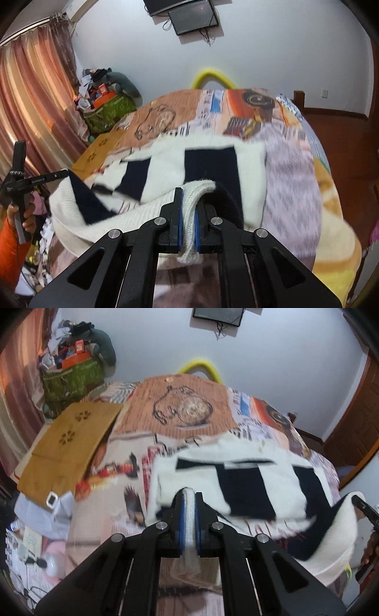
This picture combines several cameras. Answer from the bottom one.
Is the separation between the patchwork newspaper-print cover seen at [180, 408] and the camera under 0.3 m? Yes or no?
No
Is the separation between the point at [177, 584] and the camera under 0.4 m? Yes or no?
Yes
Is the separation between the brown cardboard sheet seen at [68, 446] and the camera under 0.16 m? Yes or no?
No
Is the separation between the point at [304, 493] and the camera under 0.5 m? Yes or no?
Yes
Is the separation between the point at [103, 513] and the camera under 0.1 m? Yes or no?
No
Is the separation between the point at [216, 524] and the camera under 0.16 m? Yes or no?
Yes
